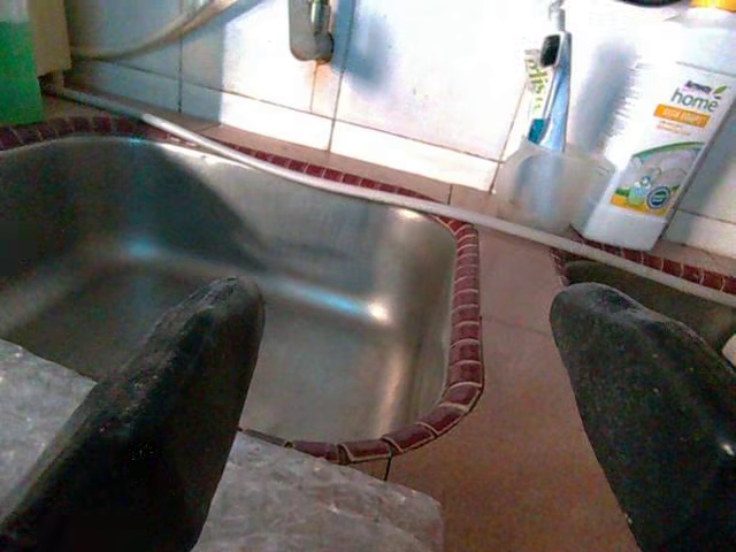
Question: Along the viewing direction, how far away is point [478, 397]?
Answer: approximately 22.6 cm

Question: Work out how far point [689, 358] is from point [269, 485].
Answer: approximately 12.0 cm

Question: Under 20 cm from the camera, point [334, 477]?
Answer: yes

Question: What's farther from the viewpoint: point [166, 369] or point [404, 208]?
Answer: point [404, 208]

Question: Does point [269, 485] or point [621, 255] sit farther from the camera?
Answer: point [621, 255]

